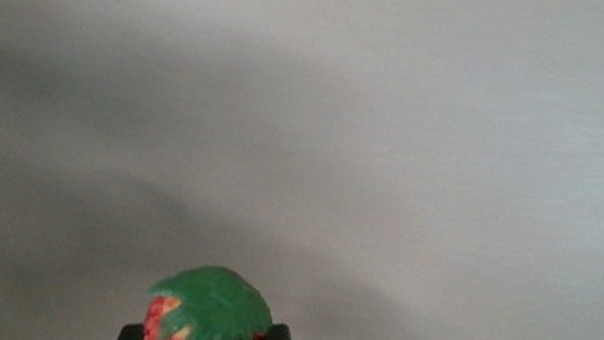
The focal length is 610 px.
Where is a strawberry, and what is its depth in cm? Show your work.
Position in the image: (207, 321)
Endpoints: (144, 339), (263, 339)
Size in pixels = 263 − 144 = 119 px
True size ≈ 2.8 cm
Distance from the camera = focal length × true size / size in pixels = 610 × 2.8 / 119 = 14.4 cm
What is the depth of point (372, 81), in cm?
22.2
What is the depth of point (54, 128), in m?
0.250
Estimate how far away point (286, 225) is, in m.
0.230
